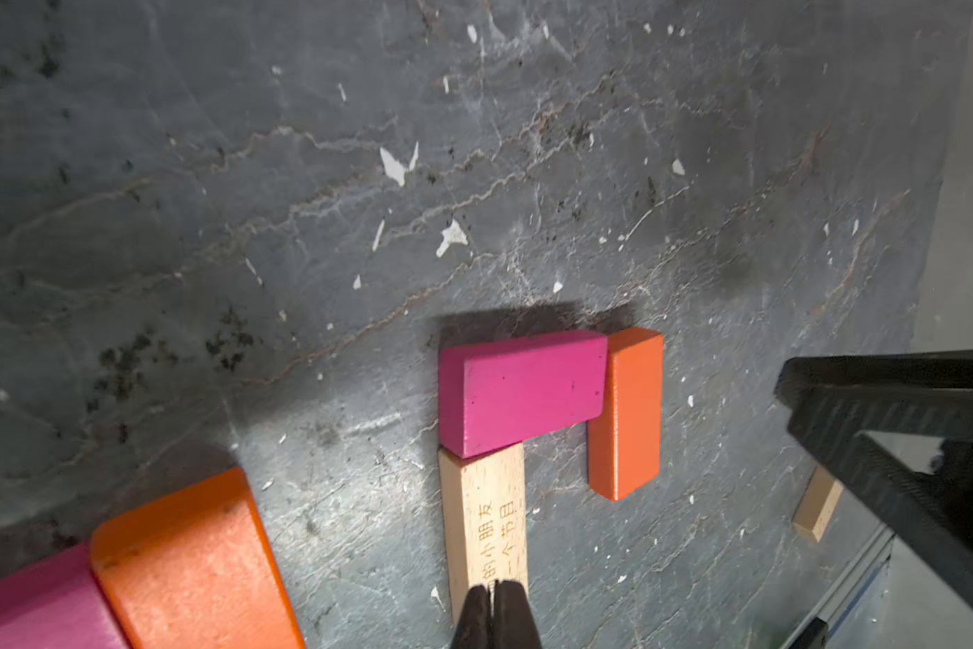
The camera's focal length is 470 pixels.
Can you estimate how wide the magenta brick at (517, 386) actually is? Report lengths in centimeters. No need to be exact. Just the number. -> 3
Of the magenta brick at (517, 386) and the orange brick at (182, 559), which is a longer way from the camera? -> magenta brick
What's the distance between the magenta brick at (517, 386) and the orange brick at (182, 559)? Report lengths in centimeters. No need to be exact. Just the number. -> 9
